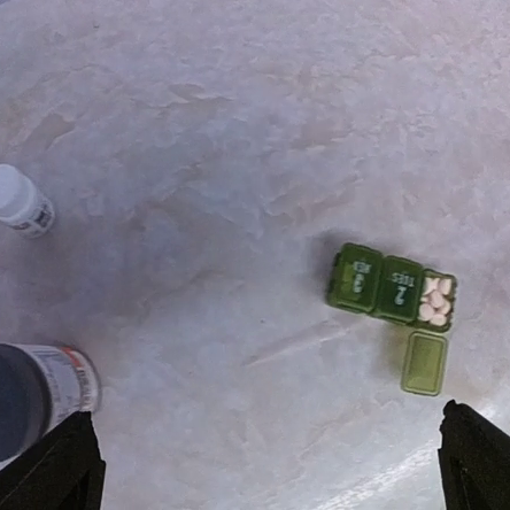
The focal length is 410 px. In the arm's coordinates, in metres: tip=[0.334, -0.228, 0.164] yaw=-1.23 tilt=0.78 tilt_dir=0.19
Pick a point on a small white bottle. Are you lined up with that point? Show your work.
Small white bottle: pixel (8, 194)
Where the gripper would land if it went straight down: (232, 393)
Error right in the picture: about -0.136 m
Error up in the picture: about 0.109 m
Picture right, in the arm's axes = (cos(yaw), sin(yaw)) = (cos(-1.23), sin(-1.23)) = (0.334, -0.942)
Picture up, in the arm's axes = (-sin(yaw), cos(yaw)) = (0.942, 0.334)
Move = error right * picture right + error up * picture up = -0.136 * (0.334, -0.942) + 0.109 * (0.942, 0.334) = (0.057, 0.165) m
Target = tip + move = (0.334, -0.228) + (0.057, 0.165) = (0.391, -0.063) m
Distance to move = sqrt(0.057^2 + 0.165^2) = 0.175 m
Lined up (within 0.02 m)? 0.175 >= 0.02, so no
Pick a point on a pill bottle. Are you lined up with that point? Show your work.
Pill bottle: pixel (1, 394)
Where the gripper would land if it went straight down: (232, 393)
Error right in the picture: about -0.096 m
Error up in the picture: about 0.002 m
Picture right, in the arm's axes = (cos(yaw), sin(yaw)) = (cos(-1.23), sin(-1.23)) = (0.334, -0.942)
Picture up, in the arm's axes = (-sin(yaw), cos(yaw)) = (0.942, 0.334)
Move = error right * picture right + error up * picture up = -0.096 * (0.334, -0.942) + 0.002 * (0.942, 0.334) = (-0.030, 0.091) m
Target = tip + move = (0.334, -0.228) + (-0.030, 0.091) = (0.304, -0.137) m
Distance to move = sqrt((-0.030)^2 + 0.091^2) = 0.096 m
Lined up (within 0.02 m)? 0.096 >= 0.02, so no
